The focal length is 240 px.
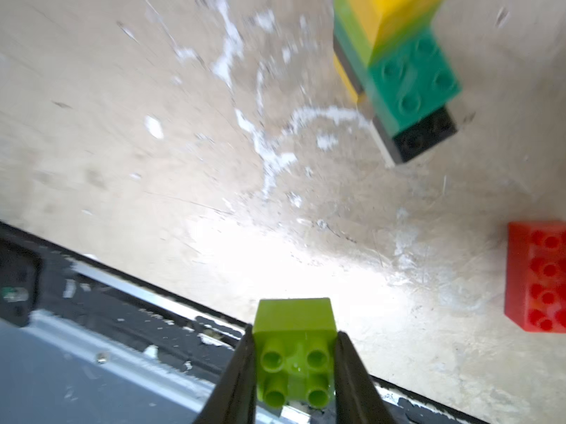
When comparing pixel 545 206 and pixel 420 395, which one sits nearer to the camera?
pixel 545 206

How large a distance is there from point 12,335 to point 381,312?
0.366 m

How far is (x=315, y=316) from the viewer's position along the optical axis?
0.310ft

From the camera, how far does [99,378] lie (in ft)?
0.790

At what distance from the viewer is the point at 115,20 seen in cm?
19.7

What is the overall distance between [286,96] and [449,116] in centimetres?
10.6

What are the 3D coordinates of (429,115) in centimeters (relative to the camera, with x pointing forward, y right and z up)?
(12.2, 7.7, 4.7)

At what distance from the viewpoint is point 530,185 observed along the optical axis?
0.499 feet

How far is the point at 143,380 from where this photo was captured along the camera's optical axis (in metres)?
0.231

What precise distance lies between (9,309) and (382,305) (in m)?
0.354

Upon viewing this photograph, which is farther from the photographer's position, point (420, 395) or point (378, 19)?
point (420, 395)

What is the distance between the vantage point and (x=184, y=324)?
0.723ft

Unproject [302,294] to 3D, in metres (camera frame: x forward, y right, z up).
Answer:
(0.194, 0.016, -0.062)

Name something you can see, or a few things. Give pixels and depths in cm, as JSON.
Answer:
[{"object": "lime brick", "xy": [293, 352], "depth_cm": 8.7}]

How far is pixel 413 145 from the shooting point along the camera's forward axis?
0.128 metres

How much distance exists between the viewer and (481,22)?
0.147 metres

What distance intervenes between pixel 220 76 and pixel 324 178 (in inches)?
4.28

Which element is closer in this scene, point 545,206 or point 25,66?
point 545,206
